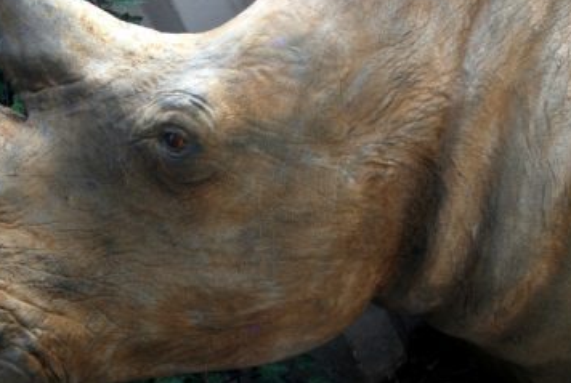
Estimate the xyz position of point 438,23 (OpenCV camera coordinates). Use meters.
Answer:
(0.20, -0.22, 1.35)

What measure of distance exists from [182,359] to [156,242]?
0.62 feet

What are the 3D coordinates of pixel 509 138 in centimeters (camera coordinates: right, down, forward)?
(29, -7, 134)

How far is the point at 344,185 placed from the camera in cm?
135

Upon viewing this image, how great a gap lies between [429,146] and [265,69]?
244 mm

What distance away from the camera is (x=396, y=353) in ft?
10.00

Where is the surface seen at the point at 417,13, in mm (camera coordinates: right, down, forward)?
(174, -235, 1346)

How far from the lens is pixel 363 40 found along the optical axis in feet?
4.38

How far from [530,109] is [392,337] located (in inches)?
70.8

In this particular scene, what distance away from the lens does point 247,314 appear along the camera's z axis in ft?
4.57

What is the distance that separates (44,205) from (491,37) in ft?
2.03

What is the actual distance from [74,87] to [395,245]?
48 centimetres

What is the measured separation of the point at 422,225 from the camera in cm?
143

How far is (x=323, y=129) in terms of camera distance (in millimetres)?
1337

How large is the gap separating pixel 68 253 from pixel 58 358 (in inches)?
5.3

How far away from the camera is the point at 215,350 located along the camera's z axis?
1427 mm

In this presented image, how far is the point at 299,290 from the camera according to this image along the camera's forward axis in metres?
1.39

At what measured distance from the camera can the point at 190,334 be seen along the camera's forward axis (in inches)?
55.1
